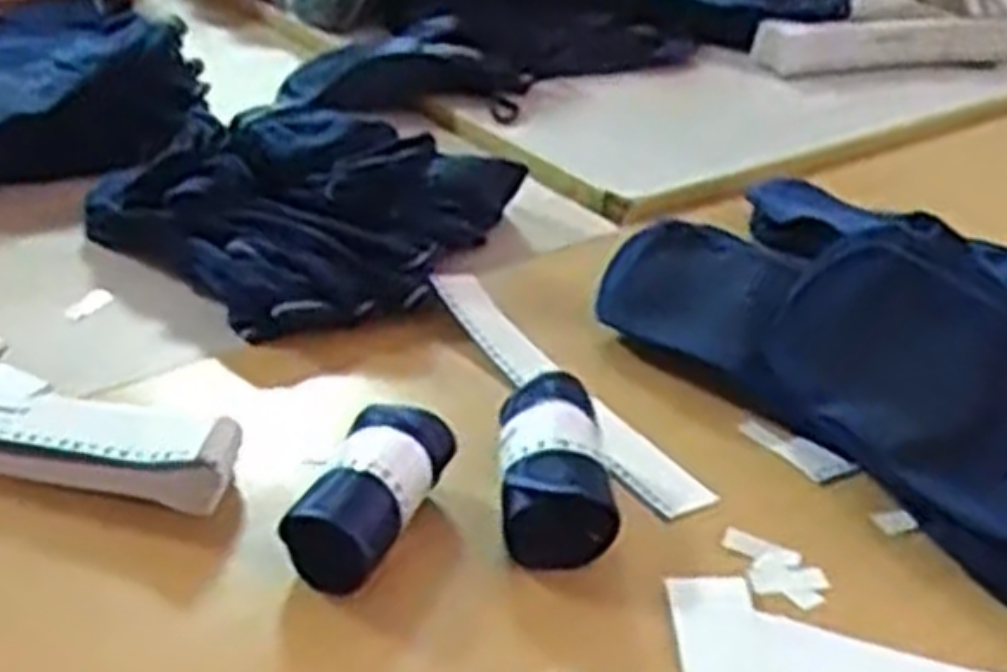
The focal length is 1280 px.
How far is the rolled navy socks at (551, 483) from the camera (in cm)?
59.4
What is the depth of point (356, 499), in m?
0.553
